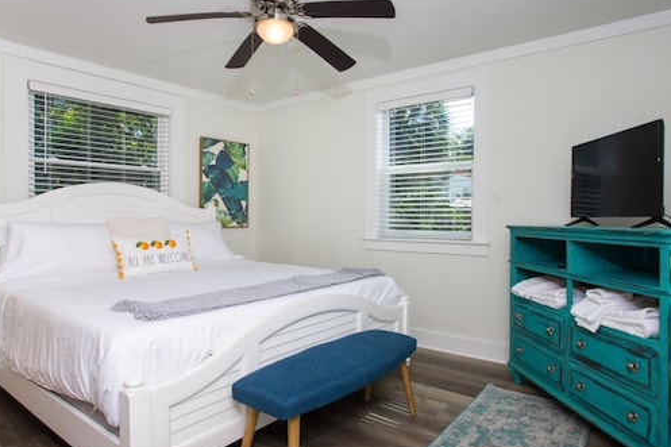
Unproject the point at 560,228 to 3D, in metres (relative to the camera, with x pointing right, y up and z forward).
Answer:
(1.22, -0.03, 2.30)

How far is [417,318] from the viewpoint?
360 cm

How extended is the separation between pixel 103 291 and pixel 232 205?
7.54 ft

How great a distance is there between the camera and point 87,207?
326cm

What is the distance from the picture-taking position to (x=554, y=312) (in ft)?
7.64

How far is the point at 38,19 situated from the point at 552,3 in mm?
3133

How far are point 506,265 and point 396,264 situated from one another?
94cm

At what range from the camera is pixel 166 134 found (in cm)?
398

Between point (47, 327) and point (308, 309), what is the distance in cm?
118

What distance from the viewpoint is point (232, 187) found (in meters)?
4.47

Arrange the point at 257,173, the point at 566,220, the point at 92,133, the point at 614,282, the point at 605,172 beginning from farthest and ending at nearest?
the point at 257,173, the point at 92,133, the point at 566,220, the point at 605,172, the point at 614,282

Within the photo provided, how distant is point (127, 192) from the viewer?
350 centimetres

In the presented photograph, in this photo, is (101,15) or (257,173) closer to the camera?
(101,15)

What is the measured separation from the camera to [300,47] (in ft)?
10.2

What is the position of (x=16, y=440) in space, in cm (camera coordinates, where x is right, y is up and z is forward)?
(-154, -105, 201)

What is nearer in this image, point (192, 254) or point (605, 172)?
point (605, 172)

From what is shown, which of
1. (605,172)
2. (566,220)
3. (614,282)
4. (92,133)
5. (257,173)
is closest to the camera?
(614,282)

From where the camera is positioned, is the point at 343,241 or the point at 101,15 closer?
the point at 101,15

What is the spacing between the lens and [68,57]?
3.24m

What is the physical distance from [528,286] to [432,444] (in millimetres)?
1122

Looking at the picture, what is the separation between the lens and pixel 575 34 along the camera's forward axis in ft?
9.31

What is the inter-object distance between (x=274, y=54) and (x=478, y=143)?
5.61 ft

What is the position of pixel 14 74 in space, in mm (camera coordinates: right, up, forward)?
(-2315, 1068, 3009)
